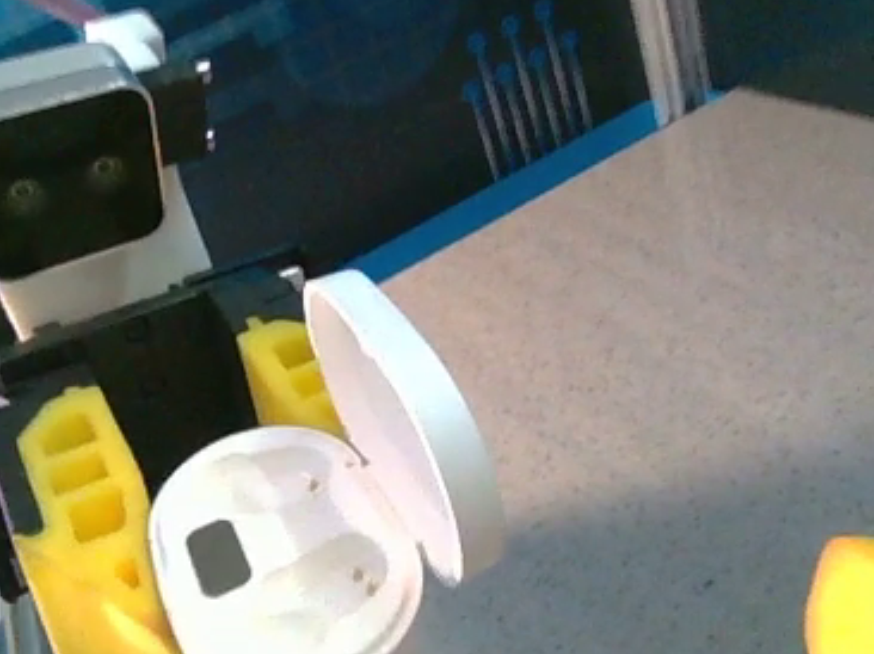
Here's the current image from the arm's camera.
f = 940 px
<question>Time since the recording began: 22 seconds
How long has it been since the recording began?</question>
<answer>It has been 22 seconds since the recording began.</answer>
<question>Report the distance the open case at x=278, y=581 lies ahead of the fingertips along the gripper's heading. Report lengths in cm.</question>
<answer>3.8</answer>
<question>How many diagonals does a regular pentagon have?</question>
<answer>A regular pentagon has five diagonals.</answer>
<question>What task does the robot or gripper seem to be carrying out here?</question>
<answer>Handling an earbud case</answer>
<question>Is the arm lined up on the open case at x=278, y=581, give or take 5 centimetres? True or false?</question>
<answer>true</answer>
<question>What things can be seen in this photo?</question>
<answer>There is a white earbud case, yellow gripper fingers, a camera-like device with a dark front, a speckled pale surface with a blue edge, and a yellow-orange object at the right edge.</answer>
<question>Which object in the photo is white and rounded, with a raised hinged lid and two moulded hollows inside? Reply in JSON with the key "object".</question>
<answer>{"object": "earbud charging case"}</answer>
